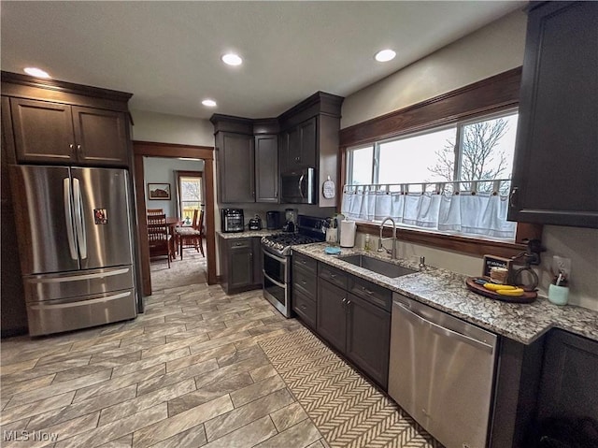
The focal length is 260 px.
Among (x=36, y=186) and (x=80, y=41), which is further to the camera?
(x=36, y=186)

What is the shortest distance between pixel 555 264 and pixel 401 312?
925 mm

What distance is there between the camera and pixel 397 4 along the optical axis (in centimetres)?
156

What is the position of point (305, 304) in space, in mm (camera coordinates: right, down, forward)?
(67, 891, 2883)

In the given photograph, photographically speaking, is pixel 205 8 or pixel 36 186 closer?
pixel 205 8

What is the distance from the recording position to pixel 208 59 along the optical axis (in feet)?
7.22

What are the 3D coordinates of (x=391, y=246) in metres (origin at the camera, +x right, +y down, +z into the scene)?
(0.91, 0.22, 2.57)

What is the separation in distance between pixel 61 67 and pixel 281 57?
1.99 meters

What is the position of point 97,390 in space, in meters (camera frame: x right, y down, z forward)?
(-1.57, 1.29, 2.02)

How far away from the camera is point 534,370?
1.27 m

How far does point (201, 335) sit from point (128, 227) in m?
1.46

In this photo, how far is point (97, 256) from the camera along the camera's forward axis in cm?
283

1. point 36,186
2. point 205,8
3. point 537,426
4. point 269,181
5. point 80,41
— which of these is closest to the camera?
point 537,426

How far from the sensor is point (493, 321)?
1.27 m

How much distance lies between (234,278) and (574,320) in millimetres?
3435

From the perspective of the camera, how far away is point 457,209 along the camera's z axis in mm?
2004

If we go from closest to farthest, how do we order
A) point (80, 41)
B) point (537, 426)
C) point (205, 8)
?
point (537, 426), point (205, 8), point (80, 41)

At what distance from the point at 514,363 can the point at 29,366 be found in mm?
3608

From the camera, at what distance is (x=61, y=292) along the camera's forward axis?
2.71 m

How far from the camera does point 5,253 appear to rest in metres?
2.63

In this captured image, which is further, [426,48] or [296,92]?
[296,92]

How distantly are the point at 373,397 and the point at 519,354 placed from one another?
114cm

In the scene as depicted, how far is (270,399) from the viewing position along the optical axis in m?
1.94
